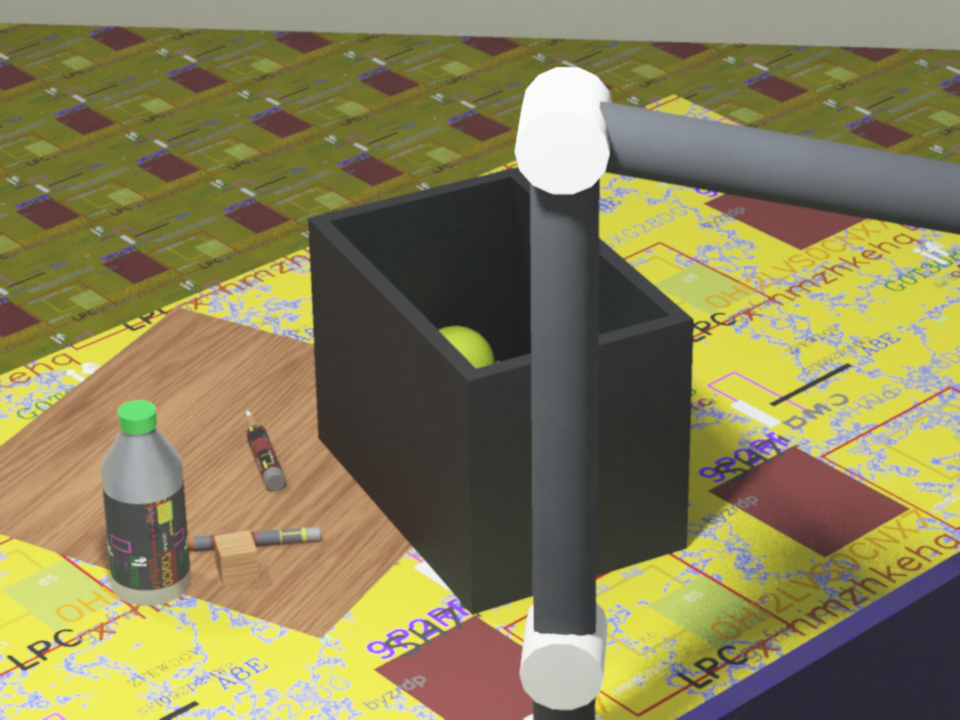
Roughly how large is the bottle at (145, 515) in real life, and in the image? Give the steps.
Real size ≈ 17.3 cm
Opposite edges: (136, 400), (153, 604)
Apparent size = √((153 − 136)² + (604 − 400)²) = 205 px
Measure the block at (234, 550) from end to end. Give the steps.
Real size ≈ 4.1 cm
Opposite edges: (232, 533), (240, 582)
Apparent size = √((240 − 232)² + (582 − 533)²) = 50 px
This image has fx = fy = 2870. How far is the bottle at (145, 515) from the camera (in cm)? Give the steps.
Depth = focal length × real size / apparent size = 2870 × 17.3 / 205 = 242.2 cm
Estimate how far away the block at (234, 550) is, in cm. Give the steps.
Depth = focal length × real size / apparent size = 2870 × 4.1 / 50 = 235.3 cm
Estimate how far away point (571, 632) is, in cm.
203.9
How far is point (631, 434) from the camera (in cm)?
229.5
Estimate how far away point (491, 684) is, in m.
2.227
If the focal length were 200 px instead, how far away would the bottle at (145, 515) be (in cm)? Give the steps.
Depth = focal length × real size / apparent size = 200 × 17.3 / 205 = 16.9 cm
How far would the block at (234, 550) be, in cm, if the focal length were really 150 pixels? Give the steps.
Depth = focal length × real size / apparent size = 150 × 4.1 / 50 = 12.3 cm
